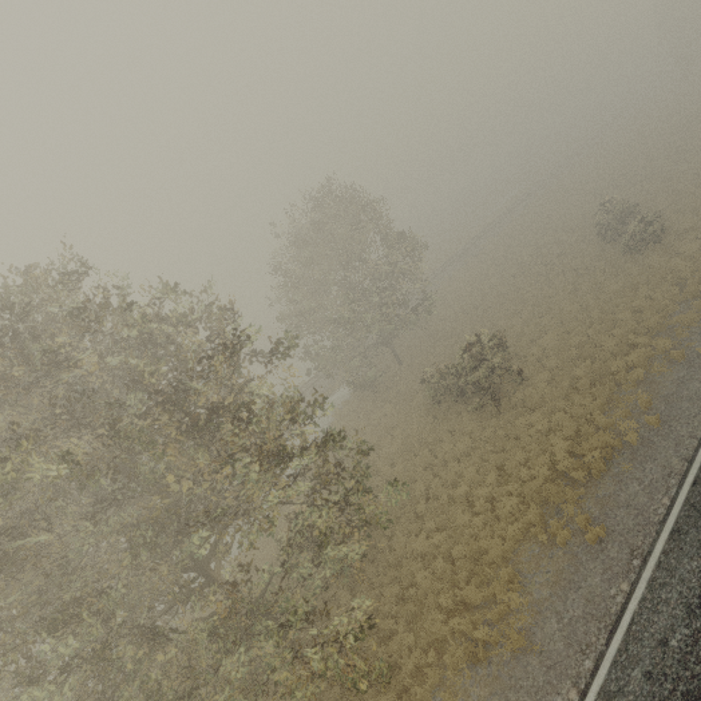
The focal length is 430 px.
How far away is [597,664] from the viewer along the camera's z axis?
1011 centimetres

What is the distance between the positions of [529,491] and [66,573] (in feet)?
47.1

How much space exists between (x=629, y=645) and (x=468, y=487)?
7763 millimetres

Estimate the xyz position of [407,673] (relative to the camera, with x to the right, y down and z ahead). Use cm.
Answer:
(166, 936, 1252)

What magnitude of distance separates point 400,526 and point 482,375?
25.1ft

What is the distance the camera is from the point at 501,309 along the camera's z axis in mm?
29705

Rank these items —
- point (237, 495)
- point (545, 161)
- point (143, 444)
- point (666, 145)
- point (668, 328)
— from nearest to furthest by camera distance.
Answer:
point (143, 444)
point (237, 495)
point (668, 328)
point (666, 145)
point (545, 161)

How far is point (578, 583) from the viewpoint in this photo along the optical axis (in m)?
11.9

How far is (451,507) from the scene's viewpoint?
56.3 feet

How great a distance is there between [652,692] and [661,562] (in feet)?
10.2

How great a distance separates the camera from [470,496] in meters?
16.6

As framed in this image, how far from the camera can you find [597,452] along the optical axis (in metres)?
14.4

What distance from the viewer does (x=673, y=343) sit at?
1761 centimetres

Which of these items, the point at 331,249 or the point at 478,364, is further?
the point at 331,249

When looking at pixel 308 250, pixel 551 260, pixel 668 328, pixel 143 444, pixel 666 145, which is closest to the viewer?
pixel 143 444

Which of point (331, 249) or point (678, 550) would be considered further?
point (331, 249)

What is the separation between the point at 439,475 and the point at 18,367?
15460mm

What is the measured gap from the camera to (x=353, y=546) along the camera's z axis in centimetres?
1474

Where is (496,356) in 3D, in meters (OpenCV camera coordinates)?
(7.08, 0.28, 20.61)

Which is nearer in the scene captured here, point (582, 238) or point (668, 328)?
point (668, 328)

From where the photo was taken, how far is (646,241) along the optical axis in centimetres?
2519
